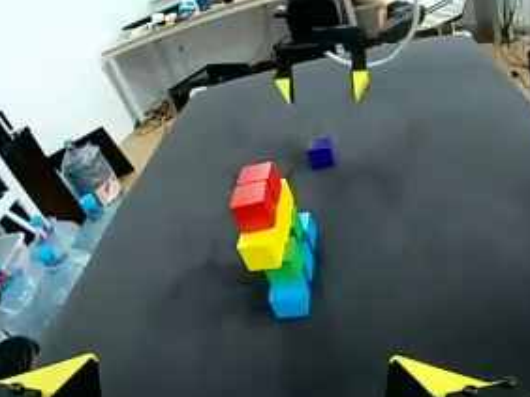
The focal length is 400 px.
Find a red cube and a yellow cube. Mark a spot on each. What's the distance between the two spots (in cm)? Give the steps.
Red cube: at (252, 200), depth: about 32.6 cm
Yellow cube: at (262, 247), depth: about 32.8 cm
Offset across the image: about 4.0 cm
Depth offset = 32.8 - 32.6 = 0.2 cm
Straight-line distance = sqrt(offset across the image^2 + depth offset^2) = sqrt(4.0^2 + 0.2^2) = 4.0 cm
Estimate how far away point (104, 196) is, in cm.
219.4
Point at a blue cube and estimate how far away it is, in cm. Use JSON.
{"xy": [286, 298], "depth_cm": 35.2}
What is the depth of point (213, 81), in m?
2.92
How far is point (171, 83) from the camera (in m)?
3.54
